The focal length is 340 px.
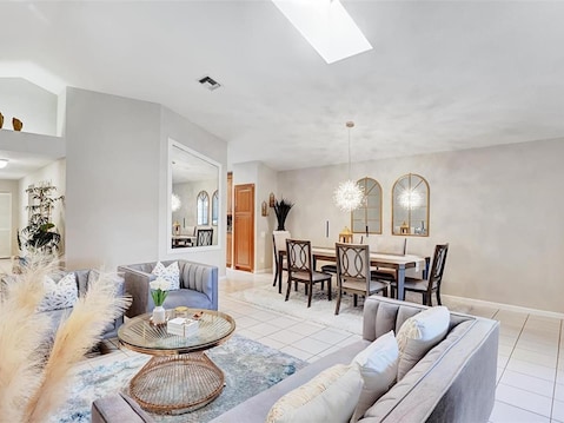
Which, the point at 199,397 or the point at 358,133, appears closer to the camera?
the point at 199,397

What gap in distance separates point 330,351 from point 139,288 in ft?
6.78

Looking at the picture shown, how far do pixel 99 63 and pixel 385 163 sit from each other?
4864mm

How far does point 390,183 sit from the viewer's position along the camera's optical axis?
20.7 feet

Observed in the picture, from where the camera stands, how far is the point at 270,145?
635cm

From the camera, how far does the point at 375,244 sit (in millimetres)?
6050

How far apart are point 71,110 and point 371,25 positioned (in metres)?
4.00

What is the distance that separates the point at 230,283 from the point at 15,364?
6113 millimetres

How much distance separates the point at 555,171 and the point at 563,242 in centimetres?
96

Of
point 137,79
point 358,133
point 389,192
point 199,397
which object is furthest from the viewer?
point 389,192

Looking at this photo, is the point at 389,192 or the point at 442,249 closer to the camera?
the point at 442,249

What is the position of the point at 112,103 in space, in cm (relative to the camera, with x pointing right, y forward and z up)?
(-246, 475, 157)

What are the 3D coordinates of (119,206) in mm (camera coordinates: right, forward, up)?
(-2378, 4792, 68)

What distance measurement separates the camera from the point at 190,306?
3.54 m

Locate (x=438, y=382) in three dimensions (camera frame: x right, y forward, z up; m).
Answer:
(0.59, 1.31, -0.65)

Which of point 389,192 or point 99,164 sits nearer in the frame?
point 99,164

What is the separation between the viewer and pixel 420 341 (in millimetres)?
1786

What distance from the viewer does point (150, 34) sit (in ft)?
10.9

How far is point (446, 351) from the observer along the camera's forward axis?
5.30ft

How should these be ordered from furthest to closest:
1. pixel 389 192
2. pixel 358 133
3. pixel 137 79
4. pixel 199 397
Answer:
pixel 389 192
pixel 358 133
pixel 137 79
pixel 199 397

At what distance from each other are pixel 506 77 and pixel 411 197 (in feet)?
8.96

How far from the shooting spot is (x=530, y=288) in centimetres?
497

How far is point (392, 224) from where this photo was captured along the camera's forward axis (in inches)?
248
